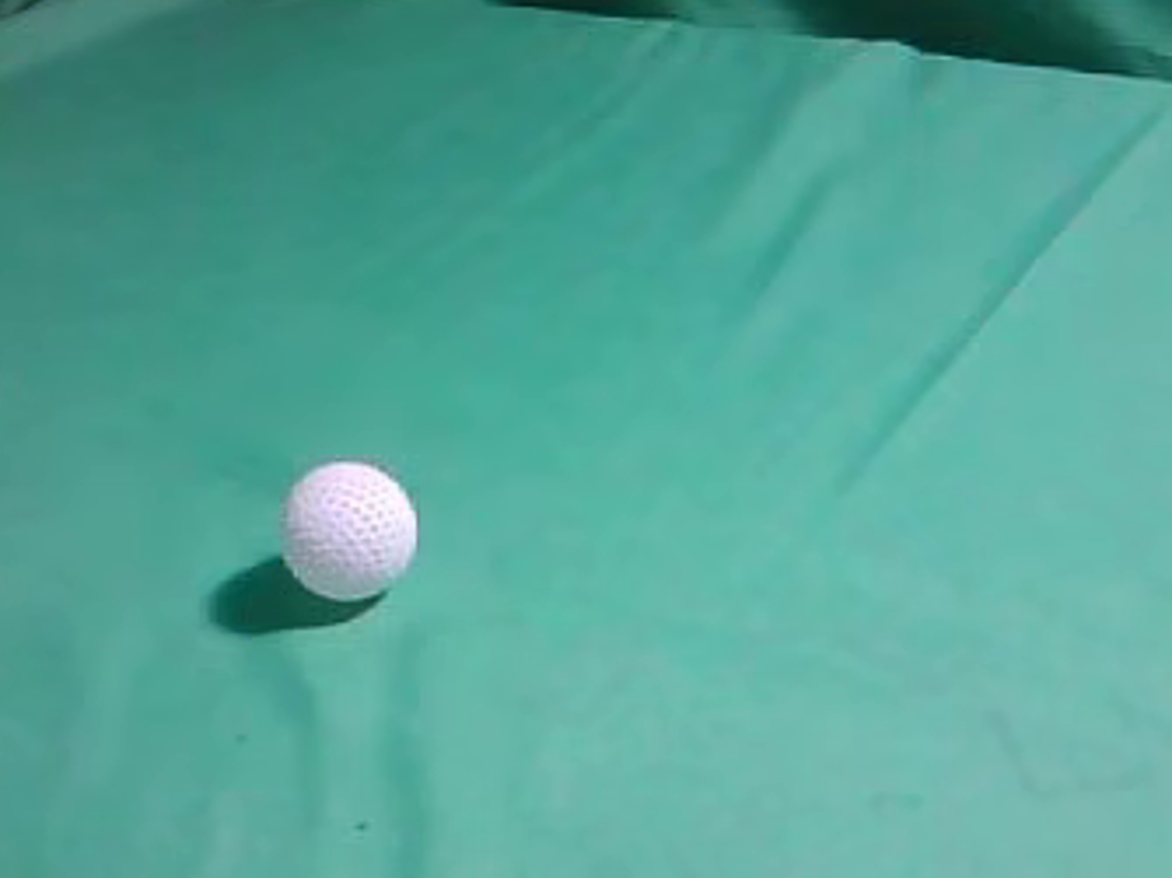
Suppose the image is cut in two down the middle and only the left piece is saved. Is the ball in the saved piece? yes
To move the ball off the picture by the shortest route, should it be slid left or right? left
